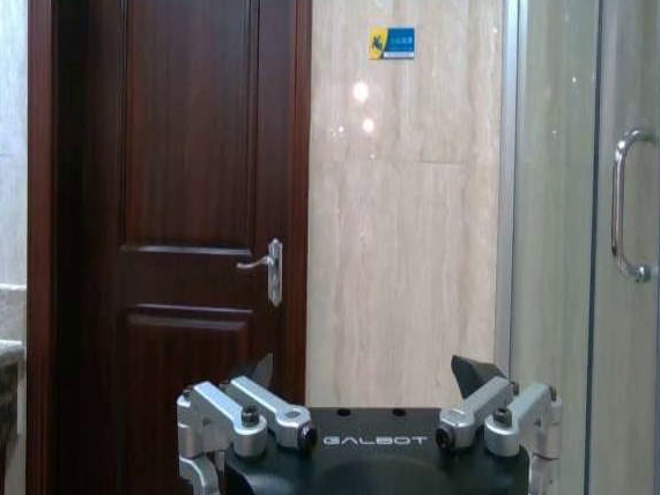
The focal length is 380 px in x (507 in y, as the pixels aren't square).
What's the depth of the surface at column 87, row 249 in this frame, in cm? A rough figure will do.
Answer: approx. 121 centimetres
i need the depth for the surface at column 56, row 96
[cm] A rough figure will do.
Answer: approx. 111 centimetres
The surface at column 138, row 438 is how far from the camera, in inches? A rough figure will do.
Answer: approx. 48 inches
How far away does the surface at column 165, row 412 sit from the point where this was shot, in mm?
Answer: approx. 1195 millimetres
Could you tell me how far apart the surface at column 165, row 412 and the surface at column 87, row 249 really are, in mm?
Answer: approx. 459 millimetres
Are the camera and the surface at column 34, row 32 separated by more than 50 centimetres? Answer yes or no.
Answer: yes
